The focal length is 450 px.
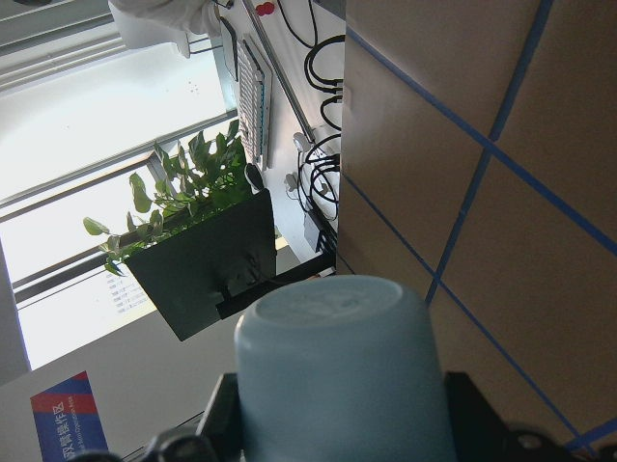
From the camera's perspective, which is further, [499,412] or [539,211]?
[499,412]

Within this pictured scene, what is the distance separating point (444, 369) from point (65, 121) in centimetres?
339.4

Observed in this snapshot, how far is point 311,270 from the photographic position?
44.10 inches

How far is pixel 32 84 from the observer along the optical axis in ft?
9.892

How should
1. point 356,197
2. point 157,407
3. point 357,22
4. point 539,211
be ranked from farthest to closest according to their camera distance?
point 157,407 > point 356,197 > point 357,22 > point 539,211

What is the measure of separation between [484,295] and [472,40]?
0.287 m

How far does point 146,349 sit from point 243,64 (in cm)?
189.4

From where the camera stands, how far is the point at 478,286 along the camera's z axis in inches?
20.83

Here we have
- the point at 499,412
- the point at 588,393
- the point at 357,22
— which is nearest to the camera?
the point at 588,393

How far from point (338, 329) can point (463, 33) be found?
0.354 meters

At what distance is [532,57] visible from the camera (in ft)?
1.094

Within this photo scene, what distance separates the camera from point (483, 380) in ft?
2.022

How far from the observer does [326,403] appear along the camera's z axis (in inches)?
4.24

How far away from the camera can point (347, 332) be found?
110 millimetres

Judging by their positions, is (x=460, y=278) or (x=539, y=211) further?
(x=460, y=278)

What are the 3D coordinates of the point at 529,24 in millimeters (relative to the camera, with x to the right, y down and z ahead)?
(161, -150, 325)

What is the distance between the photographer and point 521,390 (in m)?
0.543

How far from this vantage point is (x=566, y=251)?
0.387m

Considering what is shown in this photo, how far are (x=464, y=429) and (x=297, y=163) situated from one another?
99.1 cm

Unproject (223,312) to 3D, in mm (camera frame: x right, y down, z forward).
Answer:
(-203, 196, 1073)

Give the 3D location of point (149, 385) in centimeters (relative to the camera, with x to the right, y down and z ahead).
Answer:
(-83.4, 81.0, 235.3)

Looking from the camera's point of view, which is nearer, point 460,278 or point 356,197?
point 460,278

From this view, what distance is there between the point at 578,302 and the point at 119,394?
241.5 cm
